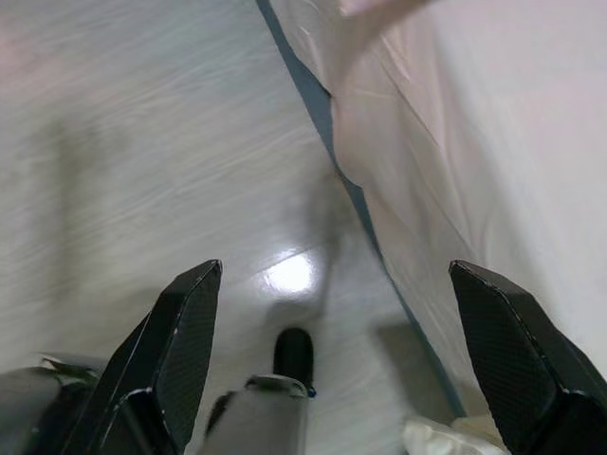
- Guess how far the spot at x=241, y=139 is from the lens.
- approximately 0.693 m
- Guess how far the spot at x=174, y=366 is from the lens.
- approximately 0.075 m
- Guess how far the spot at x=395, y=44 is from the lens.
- approximately 0.247 m
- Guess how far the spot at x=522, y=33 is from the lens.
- approximately 0.215 m
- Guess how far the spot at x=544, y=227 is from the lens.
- approximately 0.225 m
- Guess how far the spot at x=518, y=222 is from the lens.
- approximately 0.235 m
